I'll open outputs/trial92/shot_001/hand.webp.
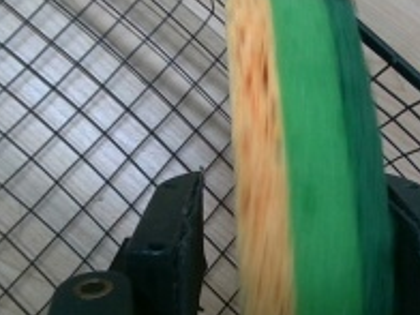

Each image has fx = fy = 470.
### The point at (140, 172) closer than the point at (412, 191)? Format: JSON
{"result": false}

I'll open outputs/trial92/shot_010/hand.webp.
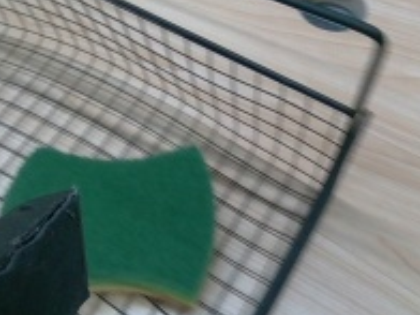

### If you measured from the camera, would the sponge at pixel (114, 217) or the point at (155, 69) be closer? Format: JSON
{"result": "sponge at pixel (114, 217)"}

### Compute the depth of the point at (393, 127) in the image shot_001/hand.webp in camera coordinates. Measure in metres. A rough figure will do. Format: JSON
{"result_m": 0.19}

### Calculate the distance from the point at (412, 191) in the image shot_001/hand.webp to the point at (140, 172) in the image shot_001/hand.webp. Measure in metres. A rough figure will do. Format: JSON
{"result_m": 0.11}

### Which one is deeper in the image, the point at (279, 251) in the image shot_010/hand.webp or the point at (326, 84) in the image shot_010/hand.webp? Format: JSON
{"result": "point at (326, 84) in the image shot_010/hand.webp"}

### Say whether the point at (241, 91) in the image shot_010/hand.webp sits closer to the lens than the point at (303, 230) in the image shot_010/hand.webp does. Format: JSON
{"result": false}

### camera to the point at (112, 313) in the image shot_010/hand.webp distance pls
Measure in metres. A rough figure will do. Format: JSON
{"result_m": 0.22}

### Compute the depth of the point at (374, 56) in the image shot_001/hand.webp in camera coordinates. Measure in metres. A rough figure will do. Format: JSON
{"result_m": 0.19}

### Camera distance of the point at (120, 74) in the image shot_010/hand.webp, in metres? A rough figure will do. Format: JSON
{"result_m": 0.30}

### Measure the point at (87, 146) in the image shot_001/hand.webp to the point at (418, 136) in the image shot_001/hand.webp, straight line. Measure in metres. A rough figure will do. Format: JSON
{"result_m": 0.13}

